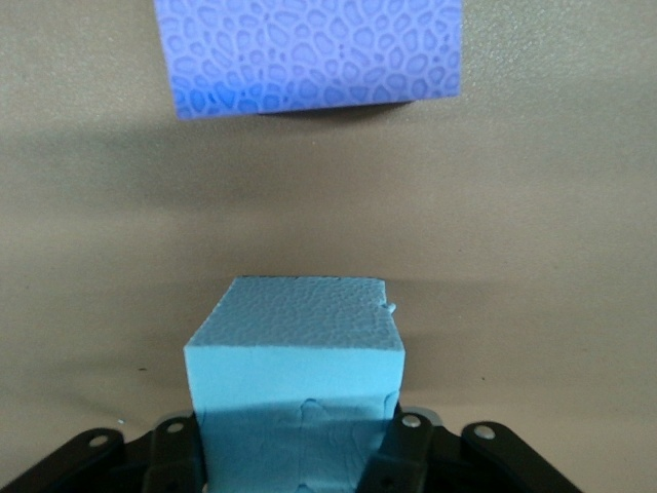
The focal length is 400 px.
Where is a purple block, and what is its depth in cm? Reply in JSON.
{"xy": [309, 55], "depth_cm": 7.6}
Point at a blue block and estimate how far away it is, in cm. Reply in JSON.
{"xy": [297, 349], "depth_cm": 10.4}
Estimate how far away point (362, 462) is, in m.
0.12
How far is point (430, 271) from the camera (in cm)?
15.6
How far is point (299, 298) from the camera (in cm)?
13.7
